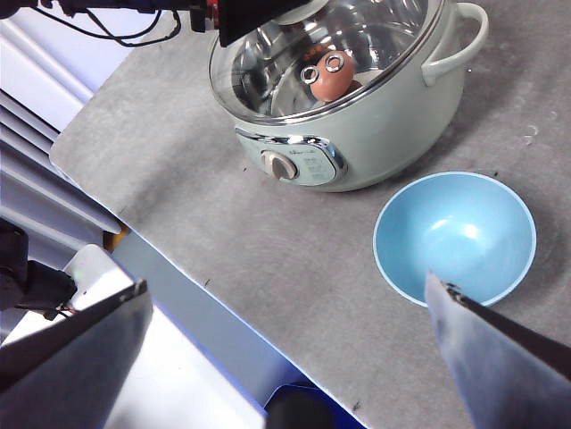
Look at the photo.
Operator: Give the along-axis distance from the fingertip plane to the egg. Answer in inches.
Robot: 13.0 inches
Operator: Give the along-axis distance from the fingertip plane to the steamer. Answer in inches.
Robot: 9.2 inches
Operator: Where does the egg sit laterally compared with the fingertips (inches)?
Robot: right: 1.7 inches
Operator: Based on the wrist camera, what up or down move of the end effector aligns it with the steamer (inches)?
Robot: up: 0.4 inches
Operator: Is the egg higher or lower than the gripper's aim point in the wrist camera, and by what distance (inches)?
Robot: up: 2.0 inches
